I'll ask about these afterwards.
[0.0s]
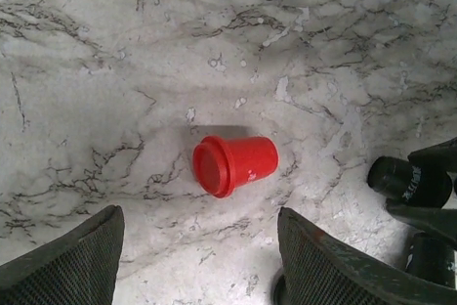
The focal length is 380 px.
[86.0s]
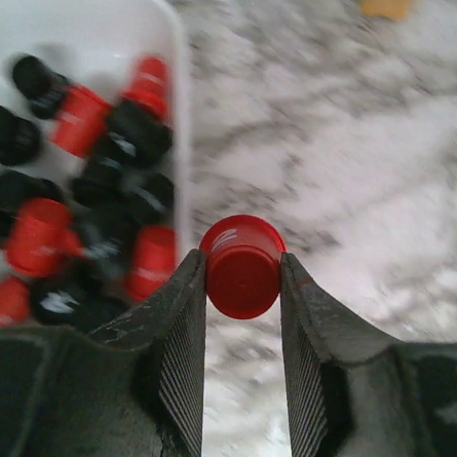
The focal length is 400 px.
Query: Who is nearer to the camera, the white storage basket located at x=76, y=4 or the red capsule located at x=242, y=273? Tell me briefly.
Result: The red capsule is the nearer one.
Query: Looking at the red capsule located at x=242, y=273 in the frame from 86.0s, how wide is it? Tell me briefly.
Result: roughly 23 mm
